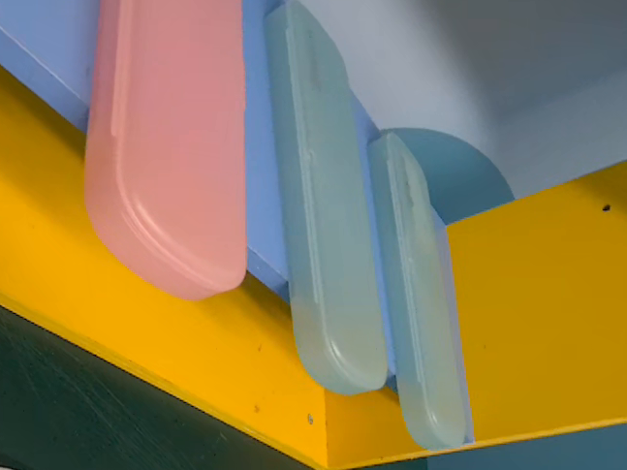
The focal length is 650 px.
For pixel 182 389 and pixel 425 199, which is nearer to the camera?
pixel 182 389

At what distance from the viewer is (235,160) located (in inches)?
10.75

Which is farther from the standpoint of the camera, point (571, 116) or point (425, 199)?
point (571, 116)

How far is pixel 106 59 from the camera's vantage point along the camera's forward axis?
0.752ft

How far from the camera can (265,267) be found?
0.323m

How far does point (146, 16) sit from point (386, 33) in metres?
0.383

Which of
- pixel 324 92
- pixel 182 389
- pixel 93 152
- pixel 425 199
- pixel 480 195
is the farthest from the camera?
pixel 480 195

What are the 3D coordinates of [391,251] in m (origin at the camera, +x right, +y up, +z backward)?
(0.048, -0.014, -0.451)

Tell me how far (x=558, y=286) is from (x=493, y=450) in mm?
389

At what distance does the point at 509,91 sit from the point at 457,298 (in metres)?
0.183

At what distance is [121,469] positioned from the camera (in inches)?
14.81

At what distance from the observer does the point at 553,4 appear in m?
0.583

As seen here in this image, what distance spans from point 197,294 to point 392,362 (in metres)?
0.207

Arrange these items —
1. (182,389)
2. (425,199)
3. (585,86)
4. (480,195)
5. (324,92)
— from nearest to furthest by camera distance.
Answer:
(324,92)
(182,389)
(425,199)
(585,86)
(480,195)

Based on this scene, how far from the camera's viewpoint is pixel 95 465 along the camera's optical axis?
1.173ft

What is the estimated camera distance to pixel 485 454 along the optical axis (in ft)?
2.883

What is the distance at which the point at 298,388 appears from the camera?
577 millimetres

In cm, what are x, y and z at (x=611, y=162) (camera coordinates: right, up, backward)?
(28.0, 5.8, -70.9)

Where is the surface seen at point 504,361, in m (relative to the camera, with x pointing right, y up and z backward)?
(0.150, -0.101, -0.554)

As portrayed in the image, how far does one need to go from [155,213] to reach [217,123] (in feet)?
0.212

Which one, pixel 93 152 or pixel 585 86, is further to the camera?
pixel 585 86

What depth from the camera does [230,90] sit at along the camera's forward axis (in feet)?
0.934

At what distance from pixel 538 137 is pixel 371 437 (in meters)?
0.316
